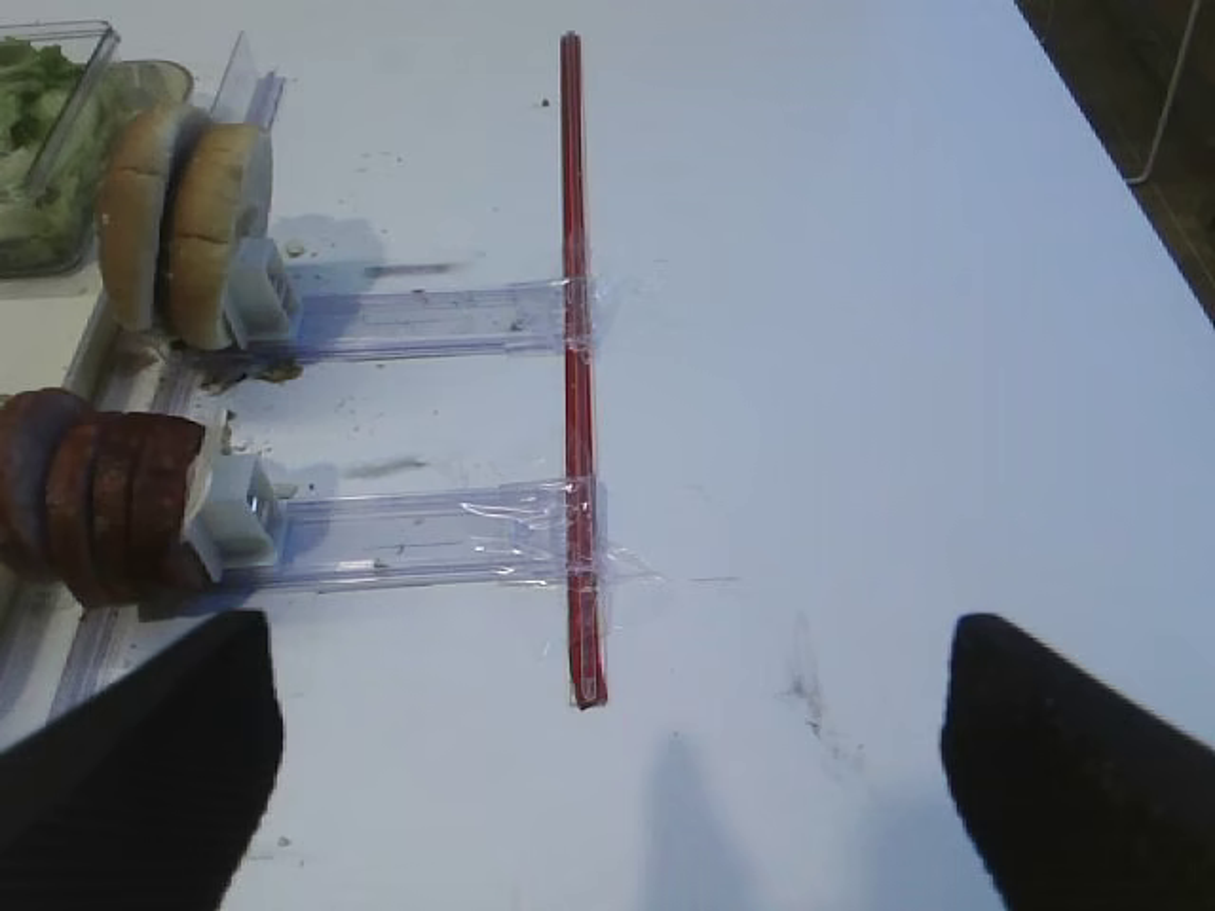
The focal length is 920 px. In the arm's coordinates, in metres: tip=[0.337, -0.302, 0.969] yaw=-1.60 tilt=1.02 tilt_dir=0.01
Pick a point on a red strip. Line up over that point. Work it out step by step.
Red strip: pixel (576, 361)
Where the gripper would land: (648, 908)
Offset right in the picture: about -0.023 m
Offset up in the picture: about 0.192 m
Picture right, in the arm's axes = (cos(yaw), sin(yaw)) = (cos(-1.60), sin(-1.60)) = (-0.029, -1.000)
Picture up, in the arm's axes = (-sin(yaw), cos(yaw)) = (1.000, -0.029)
Move = offset right * picture right + offset up * picture up = -0.023 * (-0.029, -1.000) + 0.192 * (1.000, -0.029) = (0.193, 0.017) m
Target = tip + move = (0.337, -0.302) + (0.193, 0.017) = (0.530, -0.285) m
Length of the move = sqrt(0.193^2 + 0.017^2) = 0.194 m
Lined up to begin with (within 0.02 m)? 0.194 >= 0.02, so no
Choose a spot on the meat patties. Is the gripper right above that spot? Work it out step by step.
Meat patties: pixel (95, 498)
Where the gripper would land: (648, 908)
Offset right in the picture: about -0.150 m
Offset up in the picture: about 0.096 m
Picture right, in the arm's axes = (cos(yaw), sin(yaw)) = (cos(-1.60), sin(-1.60)) = (-0.029, -1.000)
Picture up, in the arm's axes = (-sin(yaw), cos(yaw)) = (1.000, -0.029)
Move = offset right * picture right + offset up * picture up = -0.150 * (-0.029, -1.000) + 0.096 * (1.000, -0.029) = (0.100, 0.147) m
Target = tip + move = (0.337, -0.302) + (0.100, 0.147) = (0.437, -0.155) m
Length of the move = sqrt(0.100^2 + 0.147^2) = 0.178 m
Lined up (within 0.02 m)? 0.178 >= 0.02, so no
